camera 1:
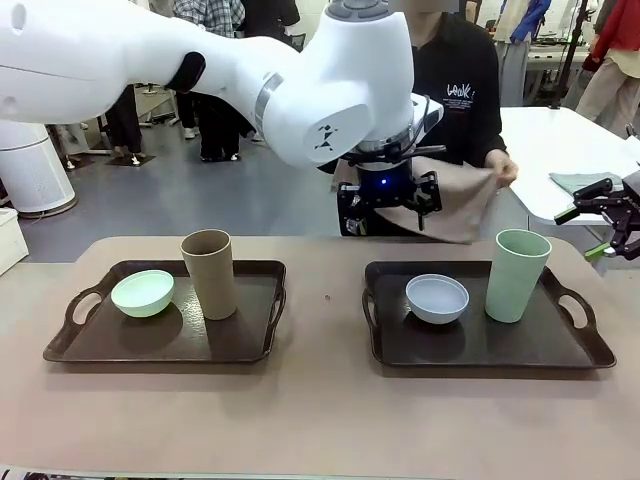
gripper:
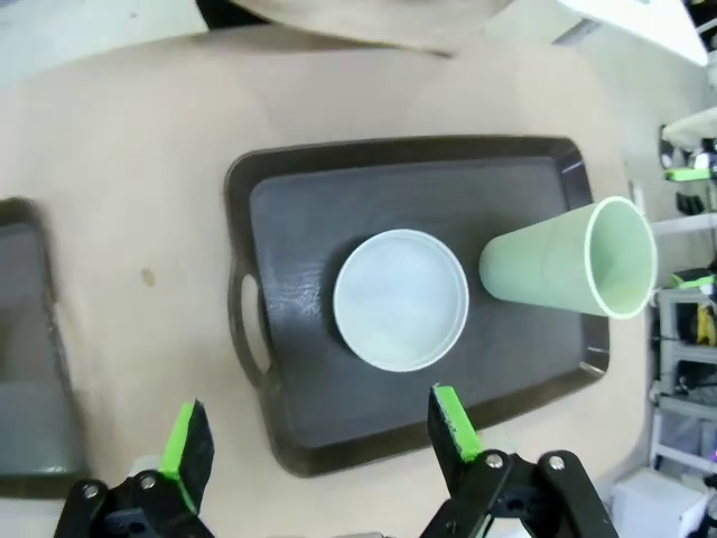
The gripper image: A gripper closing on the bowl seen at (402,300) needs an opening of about 11 cm.
